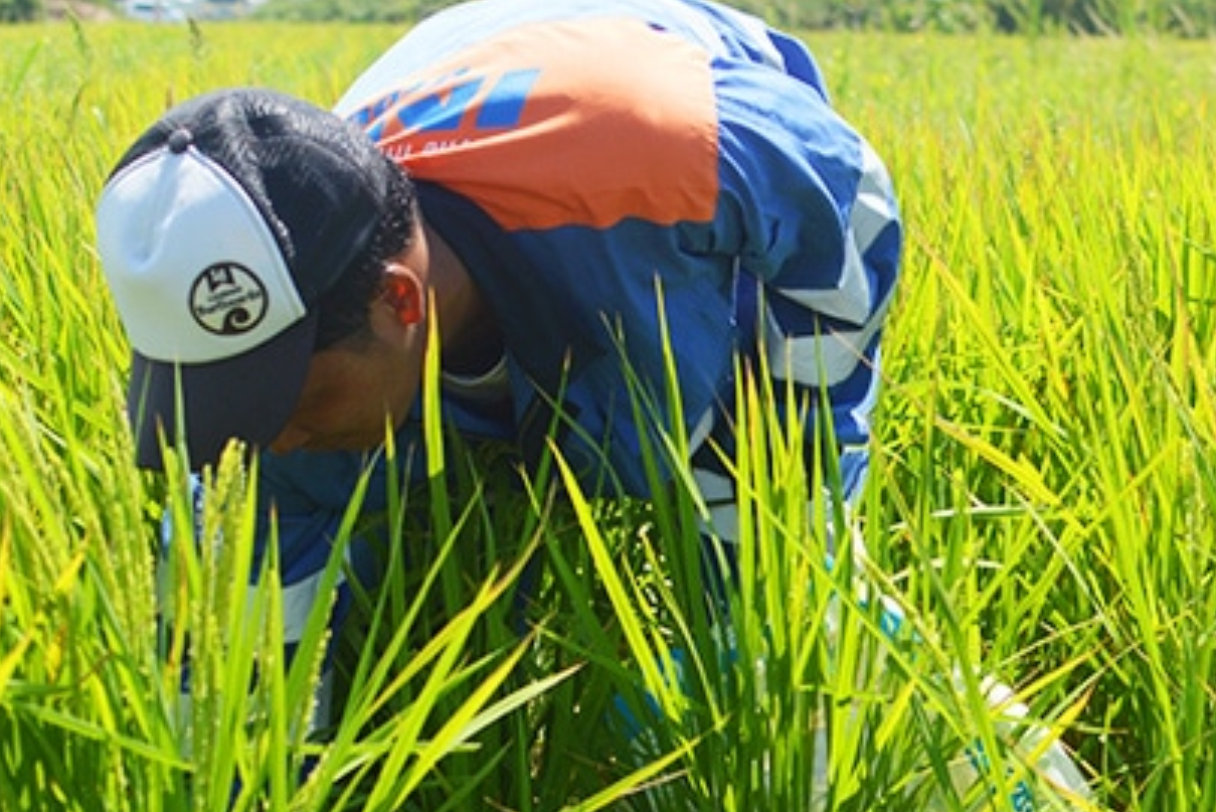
| est. distance the cap brim seen at x=218, y=399 to the baseball cap seen at x=230, y=261 | 0.1 m |
| range to the cap brim | 2.0 m |
| the baseball cap seen at x=230, y=261 camera distance | 2.0 m |
| distance camera to the spot at pixel x=448, y=152 | 2.2 m |
| sensor-to-spot at pixel x=463, y=333 distance | 2.2 m |
